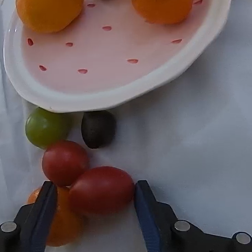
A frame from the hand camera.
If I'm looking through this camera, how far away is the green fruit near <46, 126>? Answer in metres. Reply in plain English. Along the camera's viewing axis, the green fruit near <46, 126> is 0.143 m out.
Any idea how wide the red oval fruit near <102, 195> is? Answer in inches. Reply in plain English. The width across the red oval fruit near <102, 195> works out to 1.5 in.
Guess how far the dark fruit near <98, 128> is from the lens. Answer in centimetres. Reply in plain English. From where the picture was taken, the dark fruit near <98, 128> is about 12.7 cm away.
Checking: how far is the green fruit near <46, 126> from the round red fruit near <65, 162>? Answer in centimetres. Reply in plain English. The green fruit near <46, 126> and the round red fruit near <65, 162> sit about 3.0 cm from each other.
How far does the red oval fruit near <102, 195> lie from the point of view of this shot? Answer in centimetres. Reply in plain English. Looking through the camera, the red oval fruit near <102, 195> is about 11.1 cm away.
